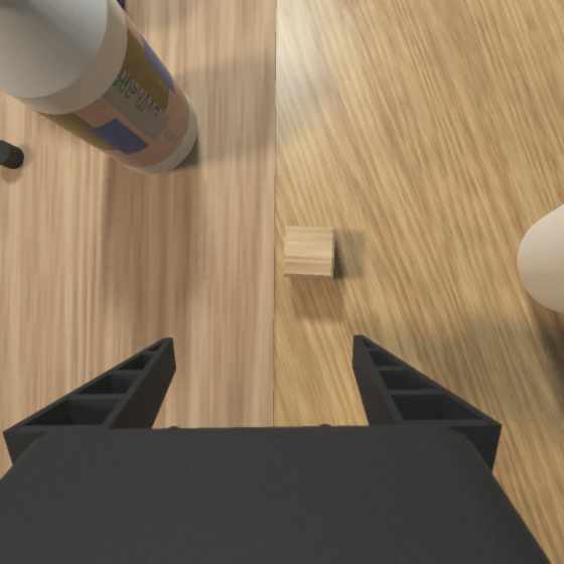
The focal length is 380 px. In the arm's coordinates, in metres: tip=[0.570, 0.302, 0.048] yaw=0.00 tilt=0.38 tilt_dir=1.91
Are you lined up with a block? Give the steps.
Block: at (309, 252)
Spot straight below the gripper: (291, 328)
Gap right in the image: about 0.014 m
Gap up in the image: about 0.046 m
Image right, in the arm's axes = (cos(yaw), sin(yaw)) = (cos(0.00), sin(0.00)) = (1.000, 0.000)
Image up, in the arm's axes = (-sin(yaw), cos(yaw)) = (0.000, 1.000)
Move = gap right * image right + gap up * image up = 0.014 * (1.000, 0.000) + 0.046 * (0.000, 1.000) = (0.014, 0.046) m
Target = tip + move = (0.570, 0.302) + (0.014, 0.046) = (0.584, 0.348) m
Distance to move = sqrt(0.014^2 + 0.046^2) = 0.048 m
Lined up (within 0.02 m)? 0.048 >= 0.02, so no
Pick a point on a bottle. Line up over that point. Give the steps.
Bottle: at (96, 80)
Spot straight below the gripper: (291, 328)
Gap right in the image: about -0.072 m
Gap up in the image: about 0.115 m
Image right, in the arm's axes = (cos(yaw), sin(yaw)) = (cos(0.00), sin(0.00)) = (1.000, 0.000)
Image up, in the arm's axes = (-sin(yaw), cos(yaw)) = (0.000, 1.000)
Move = gap right * image right + gap up * image up = -0.072 * (1.000, 0.000) + 0.115 * (0.000, 1.000) = (-0.072, 0.115) m
Target = tip + move = (0.570, 0.302) + (-0.072, 0.115) = (0.498, 0.417) m
Distance to move = sqrt((-0.072)^2 + 0.115^2) = 0.136 m
Already lined up (within 0.02 m)? 0.136 >= 0.02, so no
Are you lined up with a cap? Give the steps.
Cap: at (10, 155)
Spot straight below the gripper: (291, 328)
Gap right in the image: about -0.193 m
Gap up in the image: about 0.121 m
Image right, in the arm's axes = (cos(yaw), sin(yaw)) = (cos(0.00), sin(0.00)) = (1.000, 0.000)
Image up, in the arm's axes = (-sin(yaw), cos(yaw)) = (0.000, 1.000)
Move = gap right * image right + gap up * image up = -0.193 * (1.000, 0.000) + 0.121 * (0.000, 1.000) = (-0.193, 0.121) m
Target = tip + move = (0.570, 0.302) + (-0.193, 0.121) = (0.377, 0.423) m
Distance to move = sqrt((-0.193)^2 + 0.121^2) = 0.228 m
Lined up (within 0.02 m)? 0.228 >= 0.02, so no
